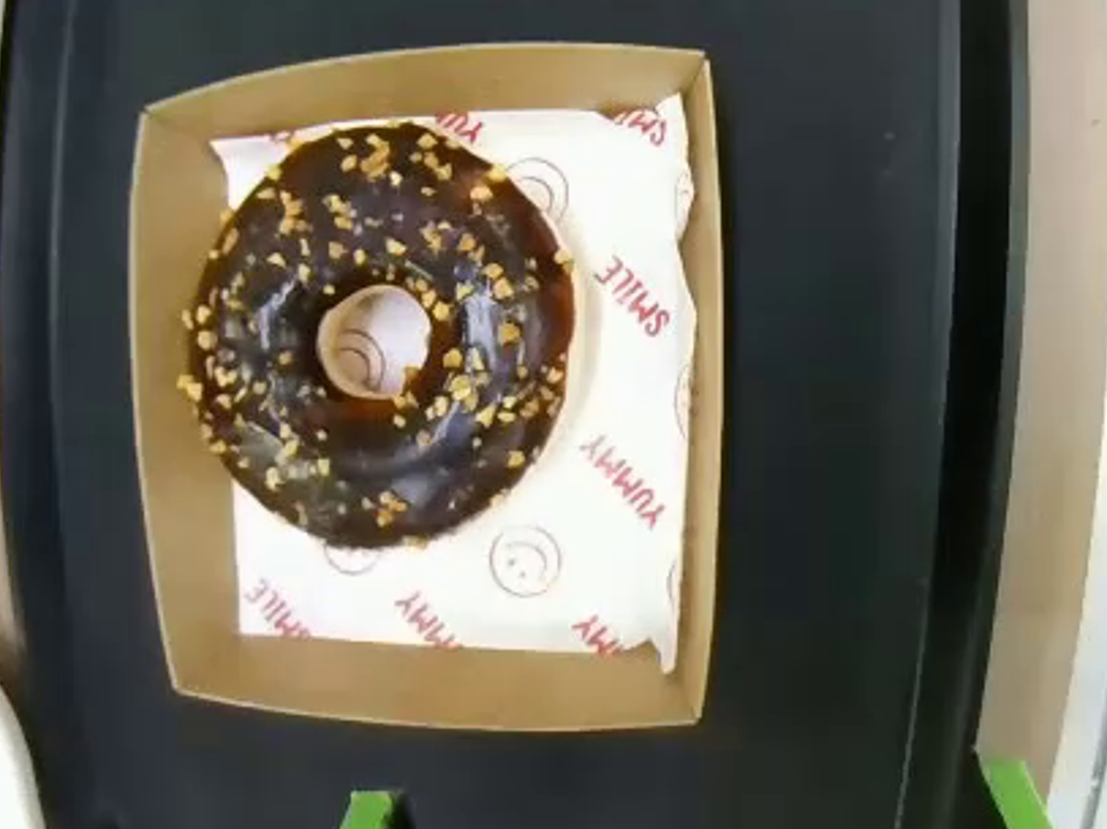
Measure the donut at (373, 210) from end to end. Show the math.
Physical size ≈ 8.8 cm
Opposite edges: (278, 511), (486, 160)
Size in the image = √((486 − 278)² + (511 − 160)²) = 408 px
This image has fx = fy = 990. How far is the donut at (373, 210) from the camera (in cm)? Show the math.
Depth = focal length × physical size / size in the image = 990 × 8.8 / 408 = 21.4 cm
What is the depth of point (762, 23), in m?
0.212
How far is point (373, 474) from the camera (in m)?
0.203
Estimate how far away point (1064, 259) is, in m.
0.213
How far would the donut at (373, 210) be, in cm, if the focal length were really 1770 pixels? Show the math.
Depth = focal length × physical size / size in the image = 1770 × 8.8 / 408 = 38.2 cm
